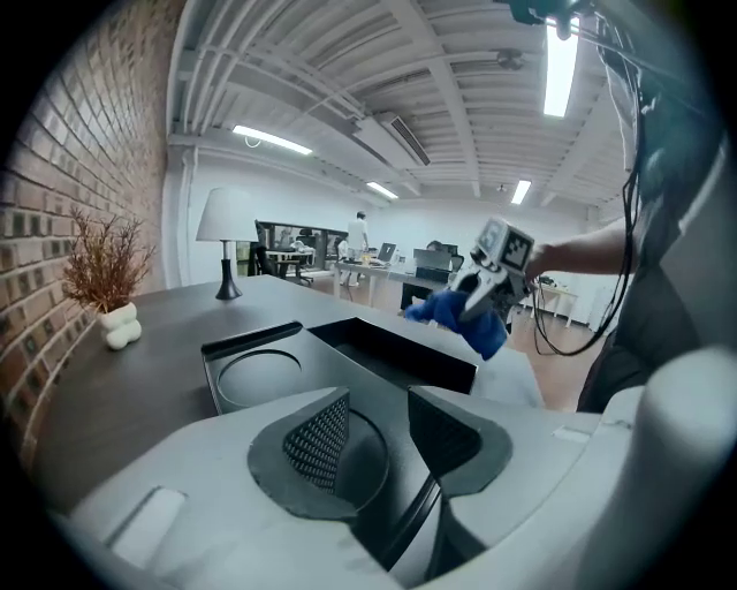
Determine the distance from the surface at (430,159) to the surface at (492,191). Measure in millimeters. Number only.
1808
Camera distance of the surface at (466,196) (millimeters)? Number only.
3662
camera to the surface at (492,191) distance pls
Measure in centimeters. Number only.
333.6
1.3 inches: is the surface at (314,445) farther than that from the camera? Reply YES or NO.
YES
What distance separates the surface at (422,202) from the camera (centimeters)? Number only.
420.1
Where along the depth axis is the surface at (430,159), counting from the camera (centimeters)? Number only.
285.9
